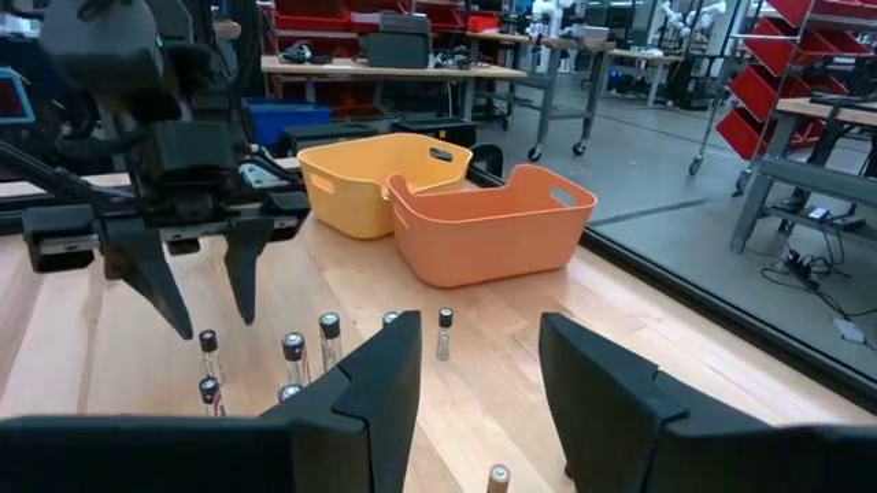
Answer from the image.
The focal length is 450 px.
If the battery near x=293, y=341 gets towed away from the middle of the image, which side goes first, right or left?
Left

If the battery near x=293, y=341 is the target, which direction of camera turn would correct the aim, left or right?
Left

